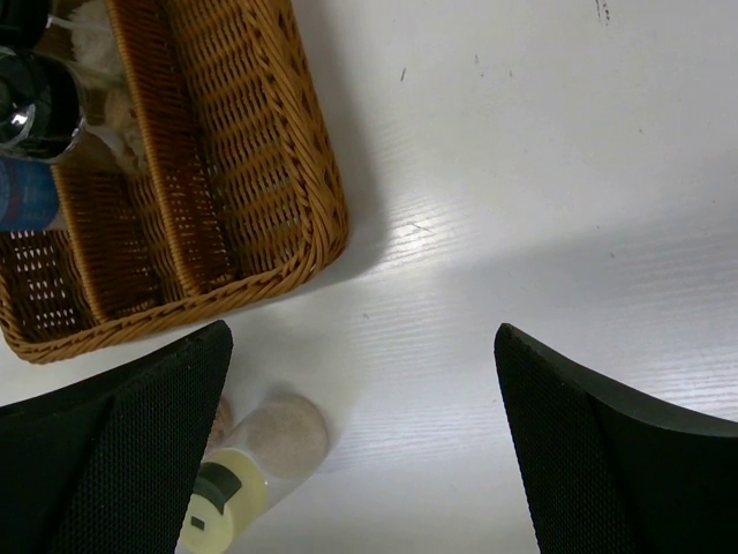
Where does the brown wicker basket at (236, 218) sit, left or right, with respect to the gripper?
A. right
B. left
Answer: B. left
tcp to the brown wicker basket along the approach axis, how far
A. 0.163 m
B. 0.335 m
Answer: A. 0.163 m
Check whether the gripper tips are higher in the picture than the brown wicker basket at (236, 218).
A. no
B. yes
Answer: A. no
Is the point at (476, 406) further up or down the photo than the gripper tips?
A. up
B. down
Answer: B. down
